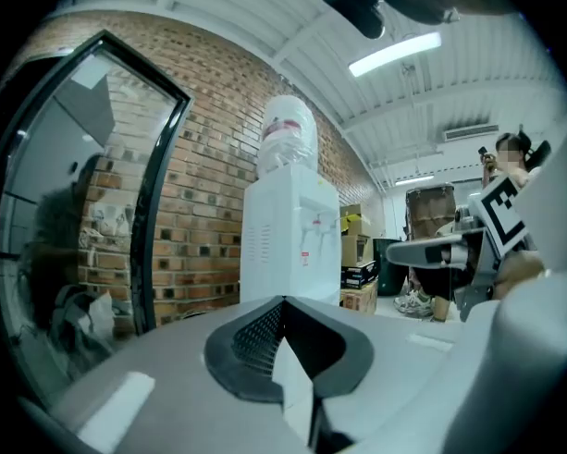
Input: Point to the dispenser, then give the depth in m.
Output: <288, 247>, 0.36 m
